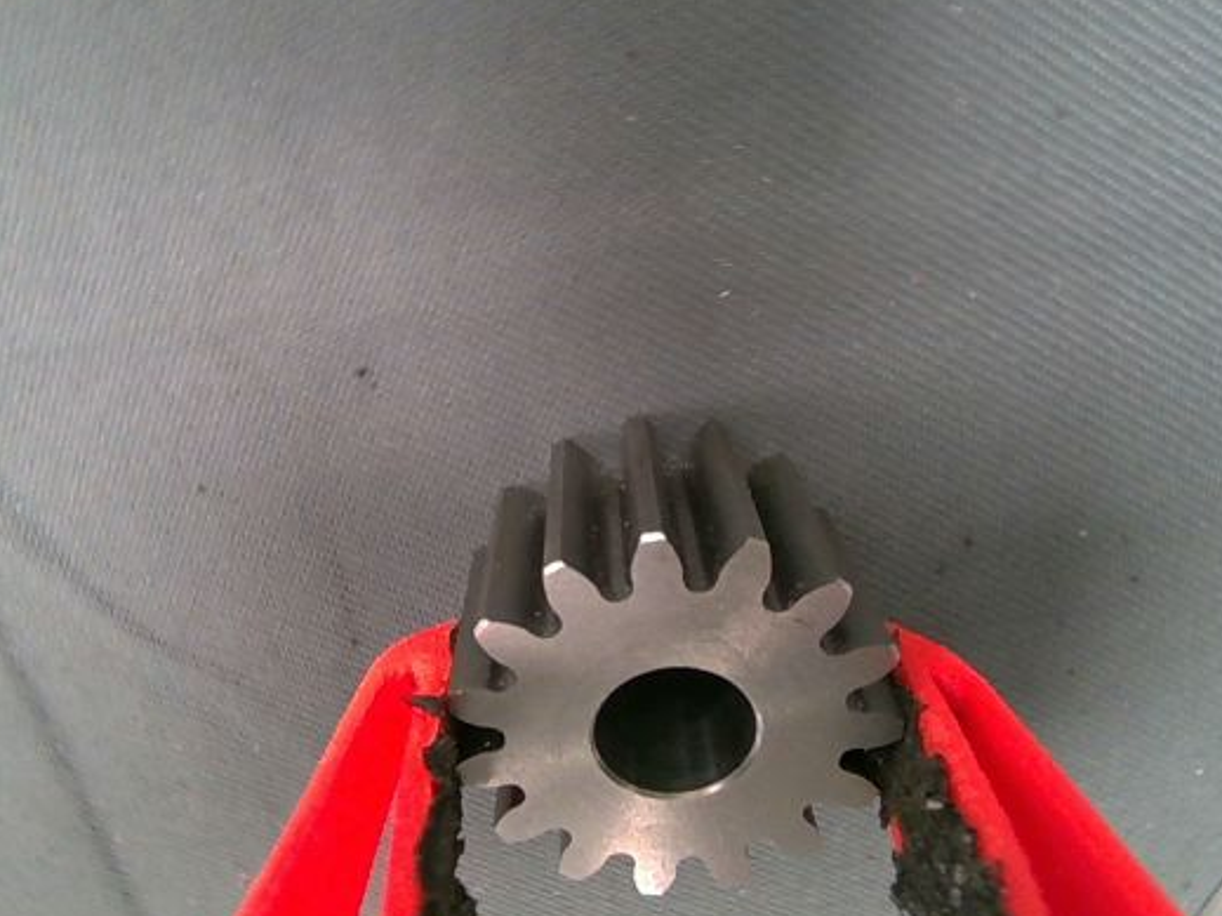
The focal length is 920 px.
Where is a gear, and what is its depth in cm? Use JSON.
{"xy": [712, 596], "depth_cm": 7.6}
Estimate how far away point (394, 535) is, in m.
0.106
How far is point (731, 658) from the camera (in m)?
0.079
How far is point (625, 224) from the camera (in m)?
0.092
